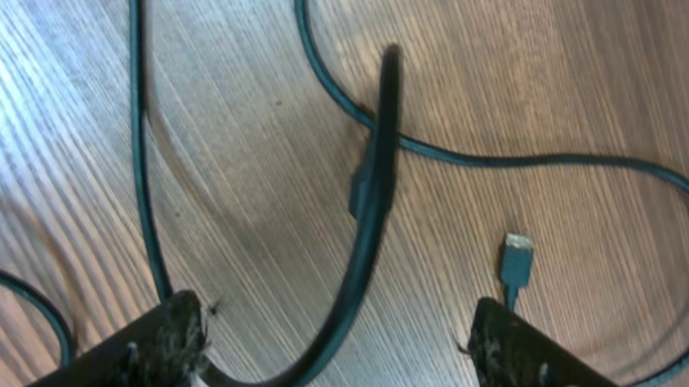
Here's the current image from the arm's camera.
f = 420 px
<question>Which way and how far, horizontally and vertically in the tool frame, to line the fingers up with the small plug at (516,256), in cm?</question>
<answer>9.1 cm right / 6.5 cm down</answer>
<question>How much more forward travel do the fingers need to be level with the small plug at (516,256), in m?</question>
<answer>0.105 m</answer>
